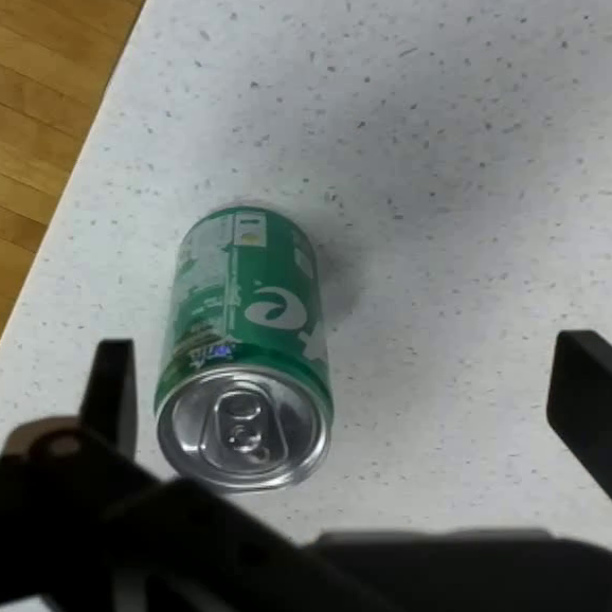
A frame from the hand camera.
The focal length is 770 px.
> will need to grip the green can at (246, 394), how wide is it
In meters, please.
around 0.052 meters
